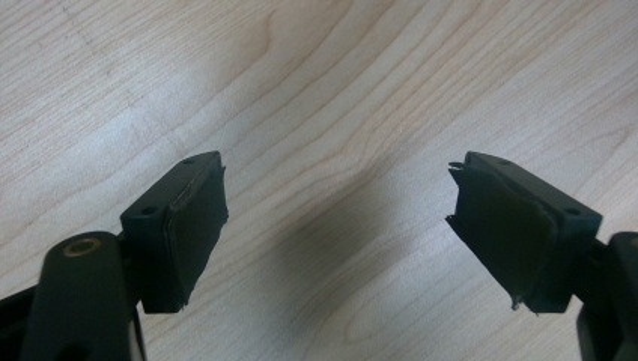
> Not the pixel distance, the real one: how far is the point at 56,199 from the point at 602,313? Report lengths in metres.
Estimated: 0.177 m.
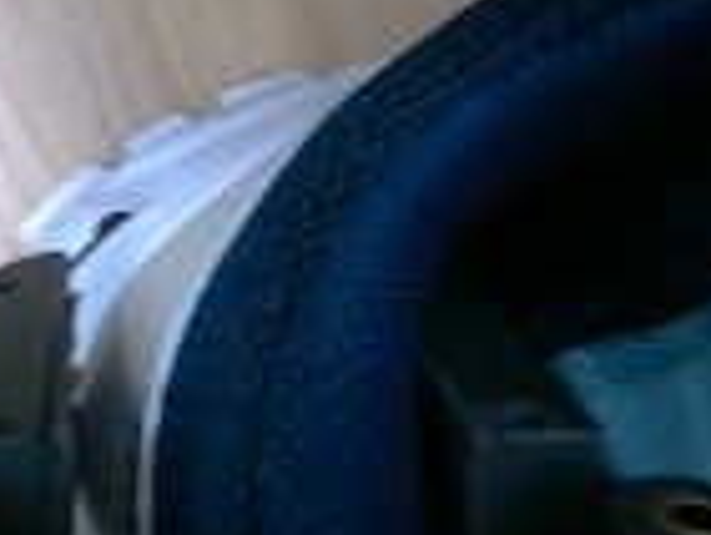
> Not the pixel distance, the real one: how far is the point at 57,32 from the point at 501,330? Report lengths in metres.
Estimated: 0.090 m.
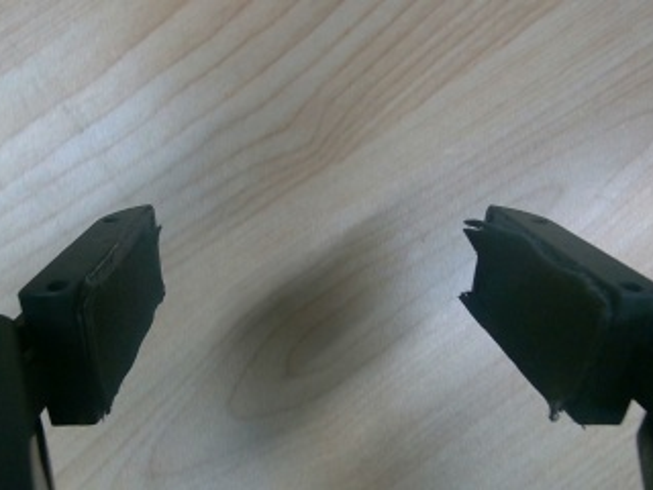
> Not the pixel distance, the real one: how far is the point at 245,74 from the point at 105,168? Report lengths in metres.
Estimated: 0.054 m.
